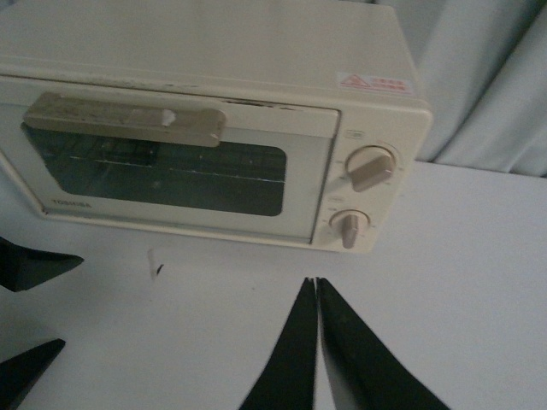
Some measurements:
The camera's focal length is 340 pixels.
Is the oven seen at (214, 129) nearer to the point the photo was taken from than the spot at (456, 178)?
Yes
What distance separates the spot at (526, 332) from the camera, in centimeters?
34.3 centimeters
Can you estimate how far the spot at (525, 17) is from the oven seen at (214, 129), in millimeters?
354 millimeters
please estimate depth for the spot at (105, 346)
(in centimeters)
30.9 centimeters
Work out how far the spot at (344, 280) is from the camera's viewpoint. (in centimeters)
36.8 centimeters
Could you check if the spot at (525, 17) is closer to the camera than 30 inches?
Yes
